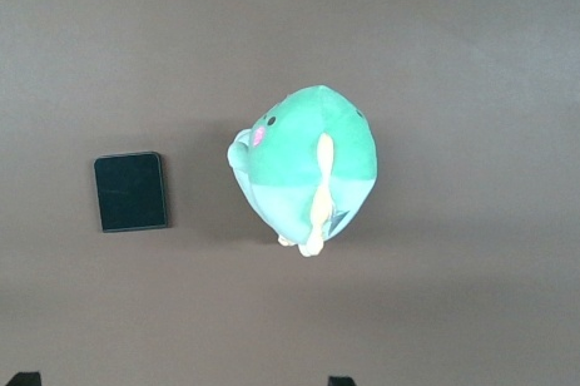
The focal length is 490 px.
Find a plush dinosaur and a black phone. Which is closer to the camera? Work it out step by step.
Plush dinosaur: at (311, 167), depth ~ 35.5 cm
Black phone: at (129, 191), depth ~ 53.6 cm
Depths: 35.5 < 53.6
Closer to the camera: plush dinosaur
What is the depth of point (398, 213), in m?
0.544
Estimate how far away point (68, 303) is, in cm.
56.5
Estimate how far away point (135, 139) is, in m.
0.533
